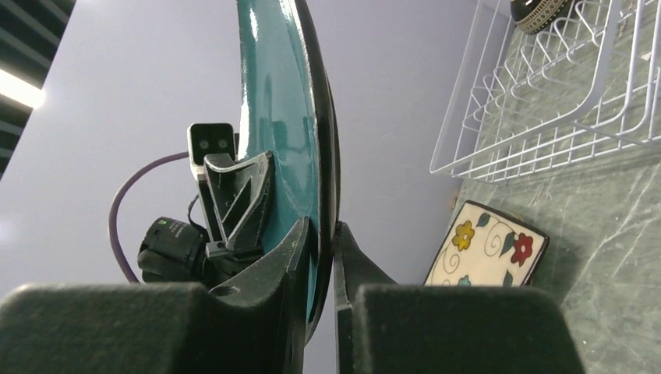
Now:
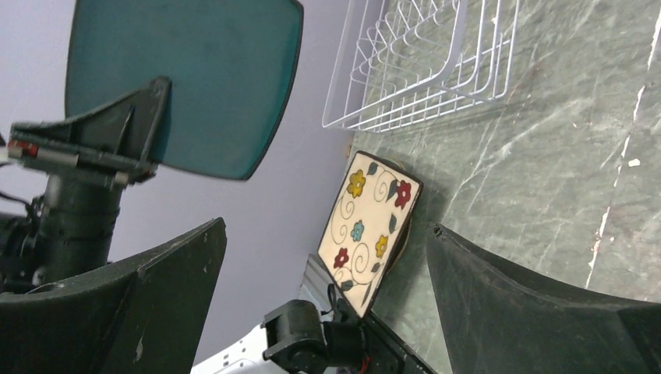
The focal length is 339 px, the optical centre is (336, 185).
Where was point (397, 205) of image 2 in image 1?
[513, 261]
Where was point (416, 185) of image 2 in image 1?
[540, 238]
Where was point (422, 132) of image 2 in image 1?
[546, 183]
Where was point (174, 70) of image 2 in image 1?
moved
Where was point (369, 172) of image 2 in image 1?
[479, 224]
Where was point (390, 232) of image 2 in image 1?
hidden
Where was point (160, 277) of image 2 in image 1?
on the gripper
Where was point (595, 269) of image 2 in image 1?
out of view
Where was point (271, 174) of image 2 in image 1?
[371, 219]
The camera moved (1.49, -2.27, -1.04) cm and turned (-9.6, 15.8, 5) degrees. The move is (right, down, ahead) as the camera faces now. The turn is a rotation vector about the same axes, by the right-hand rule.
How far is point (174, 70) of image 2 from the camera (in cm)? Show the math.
Match in image 1: it moved, so can't triangulate
Depth by eye ≈ 29.4 cm
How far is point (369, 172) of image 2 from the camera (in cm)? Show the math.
Match in image 1: (479, 224)
Lens distortion: small
Corrected for the turn = (479, 224) rotated by (9.6, -15.8, -5) degrees = (378, 158)
Parallax in y = 158 - 172 = -14 px
Pixels from centre = 158 - 185 = -27 px
Depth = (focal length · move down - pixels from centre · move ahead) / parallax = (339 · (-2.27) - (-27) · (-1.04)) / (-14) = (-769.53 - 28.08) / (-14) = -797.61 / (-14) = 57.0 cm
